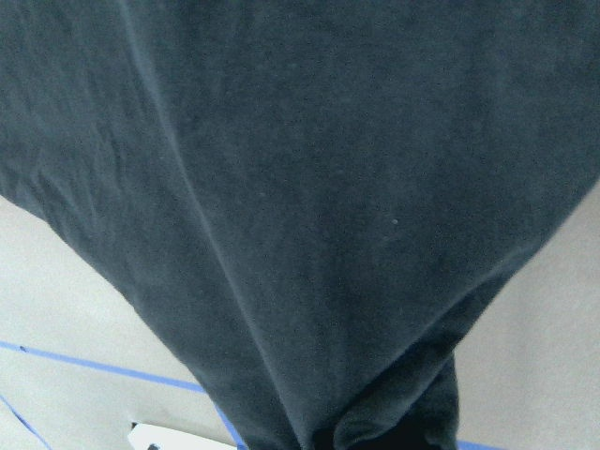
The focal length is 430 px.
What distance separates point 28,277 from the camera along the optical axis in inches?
13.65

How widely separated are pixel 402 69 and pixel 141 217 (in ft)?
0.492

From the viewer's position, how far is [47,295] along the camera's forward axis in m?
0.354

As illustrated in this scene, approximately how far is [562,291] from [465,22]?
11.2 cm

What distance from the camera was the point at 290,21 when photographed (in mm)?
143

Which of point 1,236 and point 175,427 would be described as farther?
point 175,427

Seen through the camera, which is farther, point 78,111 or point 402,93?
point 78,111

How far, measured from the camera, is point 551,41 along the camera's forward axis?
0.418ft

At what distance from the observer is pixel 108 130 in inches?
8.56

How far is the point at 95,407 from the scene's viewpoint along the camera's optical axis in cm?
46.2

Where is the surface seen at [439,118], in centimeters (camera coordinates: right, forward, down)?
(4.5, 14.2, -3.4)

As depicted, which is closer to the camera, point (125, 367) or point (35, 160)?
point (35, 160)

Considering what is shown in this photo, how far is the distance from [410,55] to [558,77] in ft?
0.146

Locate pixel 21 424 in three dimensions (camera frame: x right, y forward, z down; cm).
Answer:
(-39.6, 60.9, 28.4)

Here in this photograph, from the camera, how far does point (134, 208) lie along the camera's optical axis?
0.225 metres

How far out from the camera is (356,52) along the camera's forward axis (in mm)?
142

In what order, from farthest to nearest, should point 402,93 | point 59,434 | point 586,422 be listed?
point 59,434 > point 586,422 > point 402,93

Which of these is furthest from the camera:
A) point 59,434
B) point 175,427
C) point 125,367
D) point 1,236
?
point 59,434

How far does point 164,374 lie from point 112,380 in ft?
0.261

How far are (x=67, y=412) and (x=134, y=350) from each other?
0.771 feet

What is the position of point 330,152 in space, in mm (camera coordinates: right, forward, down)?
(10, 152, -25)

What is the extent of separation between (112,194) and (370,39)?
0.158 m

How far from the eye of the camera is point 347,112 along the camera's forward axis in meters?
0.148
